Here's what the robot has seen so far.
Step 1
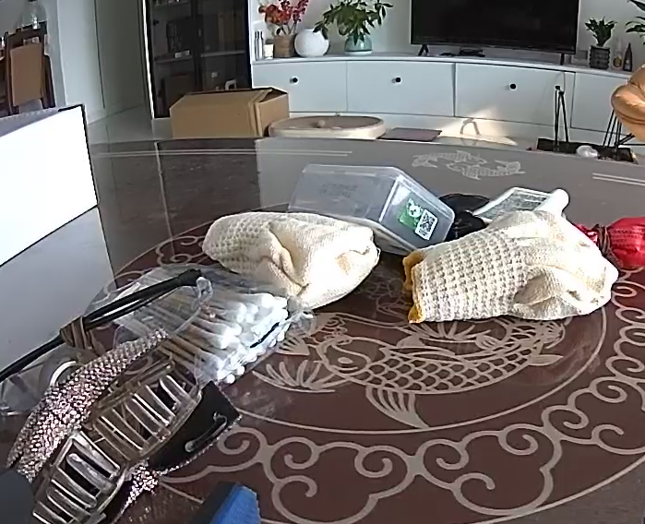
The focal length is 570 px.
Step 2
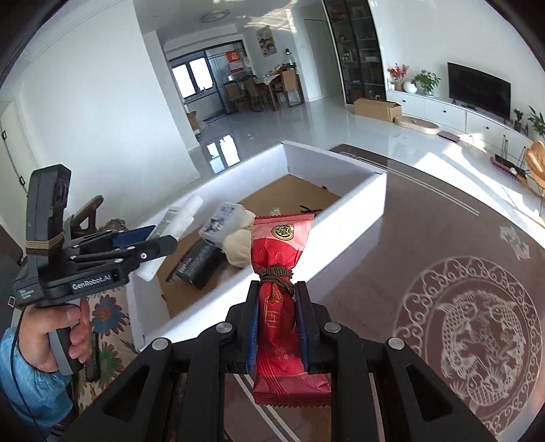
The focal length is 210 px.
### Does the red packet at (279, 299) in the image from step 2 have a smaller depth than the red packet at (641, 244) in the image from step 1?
yes

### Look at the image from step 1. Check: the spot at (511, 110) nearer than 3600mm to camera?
yes

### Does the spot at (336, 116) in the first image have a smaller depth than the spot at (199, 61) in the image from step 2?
yes

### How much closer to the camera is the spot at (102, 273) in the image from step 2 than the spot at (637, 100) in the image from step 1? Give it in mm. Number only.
1614

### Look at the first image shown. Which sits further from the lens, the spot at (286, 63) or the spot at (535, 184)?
spot at (286, 63)

